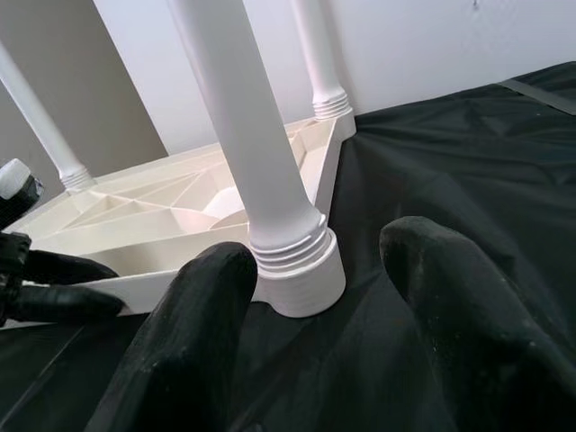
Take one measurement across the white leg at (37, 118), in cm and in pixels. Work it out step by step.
Actual span ≈ 3.4 cm
Opposite edges: (29, 124), (47, 112)
Span in the image = √((47 − 29)² + (124 − 112)²) = 22 px
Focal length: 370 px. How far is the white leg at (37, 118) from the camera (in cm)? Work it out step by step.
Depth = focal length × actual span / span in the image = 370 × 3.4 / 22 = 57.2 cm
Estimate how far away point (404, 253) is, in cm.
8.6
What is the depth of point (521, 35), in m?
0.455
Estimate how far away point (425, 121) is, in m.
0.497
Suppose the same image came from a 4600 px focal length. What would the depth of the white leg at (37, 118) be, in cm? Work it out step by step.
Depth = focal length × actual span / span in the image = 4600 × 3.4 / 22 = 710.9 cm
